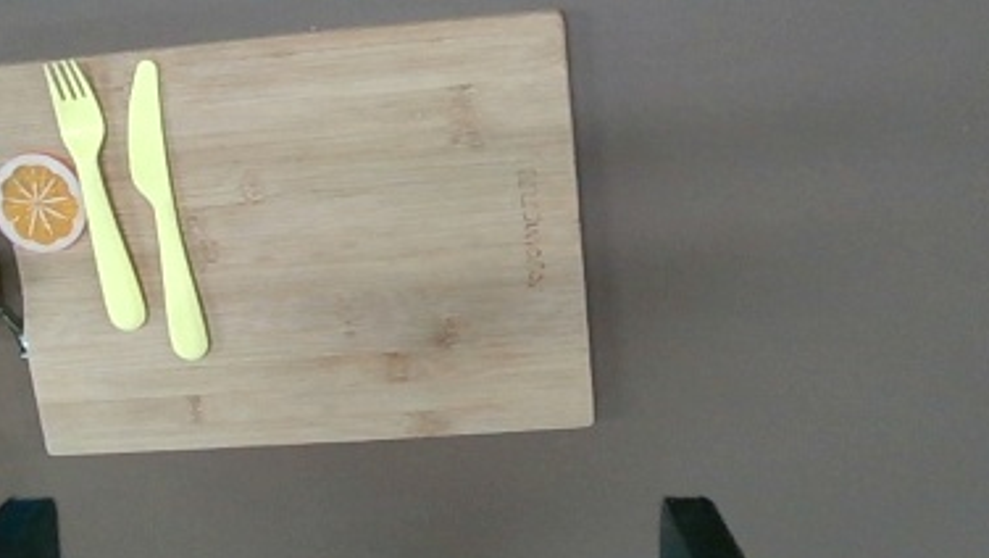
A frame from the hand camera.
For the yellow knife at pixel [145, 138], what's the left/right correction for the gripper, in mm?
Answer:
left by 148 mm
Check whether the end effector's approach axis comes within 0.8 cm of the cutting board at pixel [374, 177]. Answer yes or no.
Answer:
no
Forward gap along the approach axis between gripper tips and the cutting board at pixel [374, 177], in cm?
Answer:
40.5 cm
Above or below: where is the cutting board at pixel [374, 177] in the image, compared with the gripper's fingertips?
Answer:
above
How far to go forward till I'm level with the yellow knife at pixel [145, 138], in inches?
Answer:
16.1 in
